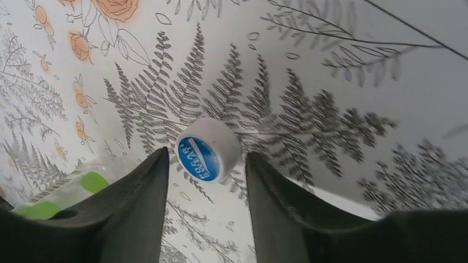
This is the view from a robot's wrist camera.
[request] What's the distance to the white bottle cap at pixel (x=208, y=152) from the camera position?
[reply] ~13.9 centimetres
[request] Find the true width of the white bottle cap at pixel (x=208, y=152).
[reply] ~2.7 centimetres
